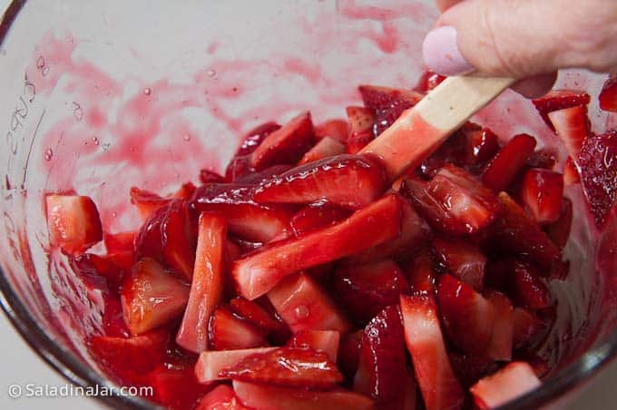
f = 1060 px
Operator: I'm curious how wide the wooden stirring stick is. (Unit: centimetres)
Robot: 1.0 centimeters
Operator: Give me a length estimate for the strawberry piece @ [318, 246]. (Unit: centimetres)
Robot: 4.2 centimeters
